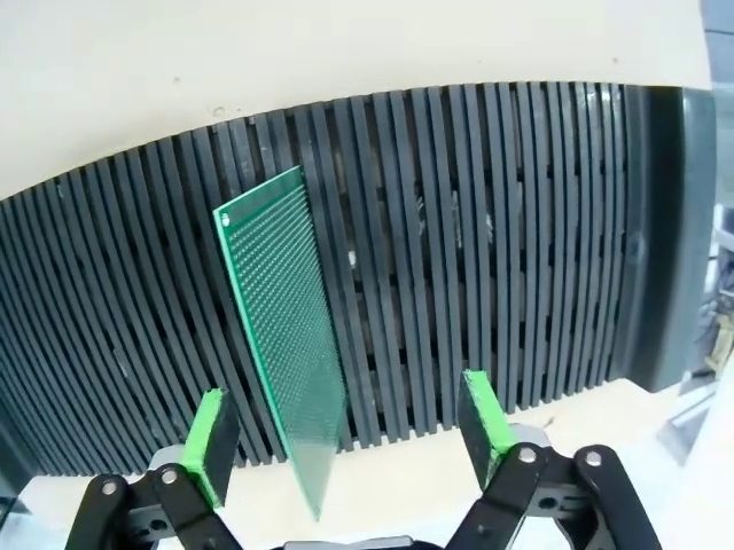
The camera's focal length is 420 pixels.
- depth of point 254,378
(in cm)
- 19.4 cm
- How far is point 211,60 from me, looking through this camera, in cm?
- 15.5 cm
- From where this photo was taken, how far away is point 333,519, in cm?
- 26.6 cm
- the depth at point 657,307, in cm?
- 19.3 cm
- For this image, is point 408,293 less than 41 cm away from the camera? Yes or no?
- Yes
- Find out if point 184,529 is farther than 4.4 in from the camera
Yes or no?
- No
